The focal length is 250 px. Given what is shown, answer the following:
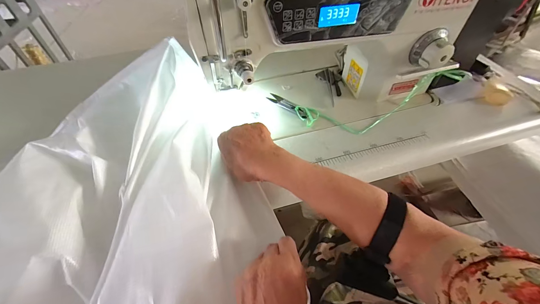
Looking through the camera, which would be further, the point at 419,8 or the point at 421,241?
the point at 419,8

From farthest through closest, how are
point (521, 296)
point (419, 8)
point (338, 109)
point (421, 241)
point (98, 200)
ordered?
point (338, 109), point (419, 8), point (98, 200), point (421, 241), point (521, 296)

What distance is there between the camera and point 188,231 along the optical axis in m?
0.27

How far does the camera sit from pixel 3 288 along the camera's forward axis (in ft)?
0.83

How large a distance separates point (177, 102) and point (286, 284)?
324 millimetres

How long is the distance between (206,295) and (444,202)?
1.05 m

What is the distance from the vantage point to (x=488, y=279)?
19.8 centimetres

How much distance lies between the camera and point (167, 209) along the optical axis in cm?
28.4

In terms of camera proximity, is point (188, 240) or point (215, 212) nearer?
point (188, 240)

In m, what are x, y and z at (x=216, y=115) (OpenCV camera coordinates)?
(-0.095, -0.064, 0.436)

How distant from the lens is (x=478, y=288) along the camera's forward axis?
0.20m

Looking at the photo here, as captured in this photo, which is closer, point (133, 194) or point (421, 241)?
point (421, 241)

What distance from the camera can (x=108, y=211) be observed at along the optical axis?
322 mm

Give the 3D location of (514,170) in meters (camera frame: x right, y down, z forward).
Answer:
(0.548, 0.041, 0.553)

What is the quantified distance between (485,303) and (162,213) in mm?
306

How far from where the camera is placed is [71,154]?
32.6 cm

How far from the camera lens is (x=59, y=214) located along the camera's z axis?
29.5 cm

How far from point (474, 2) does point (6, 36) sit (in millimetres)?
1897

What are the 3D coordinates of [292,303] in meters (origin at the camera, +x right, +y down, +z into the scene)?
(0.021, 0.139, 0.226)

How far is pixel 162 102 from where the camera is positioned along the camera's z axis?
39.0 cm

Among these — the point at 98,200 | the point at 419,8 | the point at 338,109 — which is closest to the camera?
the point at 98,200

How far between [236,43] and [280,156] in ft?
0.54

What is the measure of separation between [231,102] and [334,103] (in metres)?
0.20
